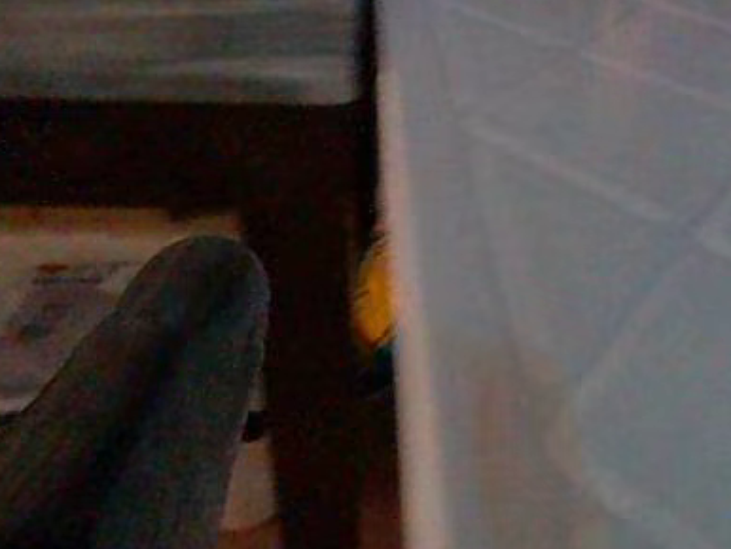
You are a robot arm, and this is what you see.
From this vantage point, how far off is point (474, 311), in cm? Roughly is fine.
21 cm.
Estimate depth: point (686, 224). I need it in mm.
236 mm.
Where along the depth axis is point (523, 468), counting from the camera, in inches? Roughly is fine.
6 in.
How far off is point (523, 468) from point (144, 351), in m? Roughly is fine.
0.11 m.
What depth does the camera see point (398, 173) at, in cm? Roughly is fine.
27 cm.
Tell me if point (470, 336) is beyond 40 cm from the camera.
No.
